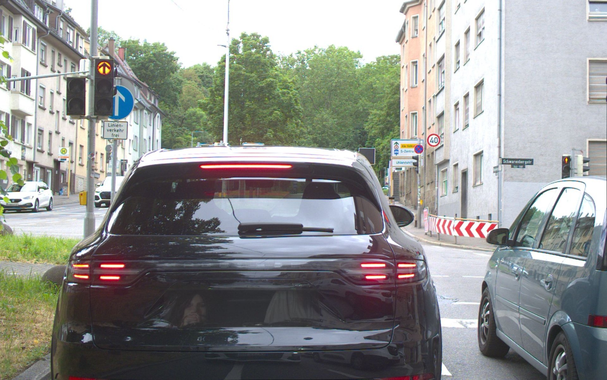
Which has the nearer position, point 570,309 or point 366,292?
point 366,292

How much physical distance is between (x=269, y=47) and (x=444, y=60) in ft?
36.9

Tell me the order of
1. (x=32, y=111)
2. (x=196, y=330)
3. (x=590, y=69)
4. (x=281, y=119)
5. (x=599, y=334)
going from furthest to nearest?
1. (x=32, y=111)
2. (x=281, y=119)
3. (x=590, y=69)
4. (x=599, y=334)
5. (x=196, y=330)

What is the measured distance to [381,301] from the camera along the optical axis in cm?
502

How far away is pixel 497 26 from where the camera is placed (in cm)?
3975

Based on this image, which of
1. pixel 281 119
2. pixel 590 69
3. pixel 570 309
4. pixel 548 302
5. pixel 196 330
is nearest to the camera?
pixel 196 330

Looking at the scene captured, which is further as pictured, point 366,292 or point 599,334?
point 599,334

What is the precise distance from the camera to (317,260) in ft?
16.3

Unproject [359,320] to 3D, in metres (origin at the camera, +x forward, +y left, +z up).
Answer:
(4.84, -0.26, -0.60)

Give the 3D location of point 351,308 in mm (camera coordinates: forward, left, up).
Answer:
(4906, -225, -551)

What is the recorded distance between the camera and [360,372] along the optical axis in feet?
15.8

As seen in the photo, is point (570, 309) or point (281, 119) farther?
point (281, 119)

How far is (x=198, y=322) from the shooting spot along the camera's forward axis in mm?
4906

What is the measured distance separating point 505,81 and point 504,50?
1.14 meters

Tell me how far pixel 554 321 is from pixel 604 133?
30.6 meters

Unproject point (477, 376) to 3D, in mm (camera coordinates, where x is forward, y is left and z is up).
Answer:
(8517, -1386, -1483)

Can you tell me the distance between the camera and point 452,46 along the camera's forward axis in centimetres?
5202

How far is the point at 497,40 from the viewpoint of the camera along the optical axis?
3975cm

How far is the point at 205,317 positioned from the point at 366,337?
0.74 metres

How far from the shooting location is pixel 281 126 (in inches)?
2407

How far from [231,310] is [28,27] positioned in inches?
2558

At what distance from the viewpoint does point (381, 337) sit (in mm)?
5039

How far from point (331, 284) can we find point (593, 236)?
245 cm
